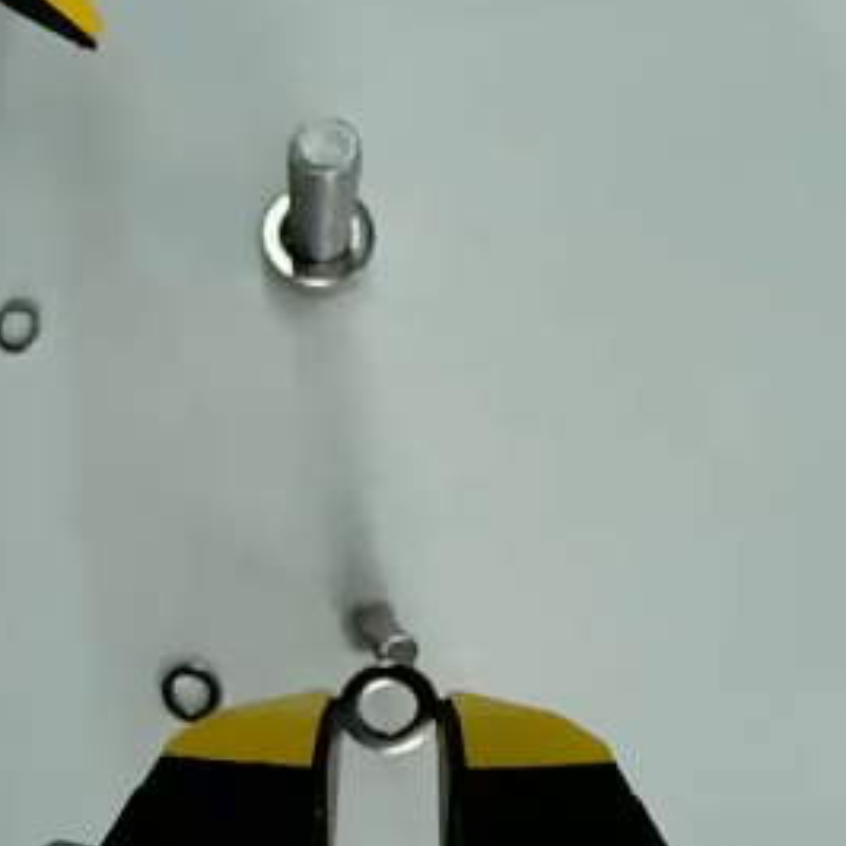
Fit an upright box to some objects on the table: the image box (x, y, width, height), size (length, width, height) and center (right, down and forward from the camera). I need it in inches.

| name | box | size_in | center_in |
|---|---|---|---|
| metal bolt | [261, 118, 114, 171] | [1.4, 1.1, 2.6] | [-1.2, -2.3, 7.3] |

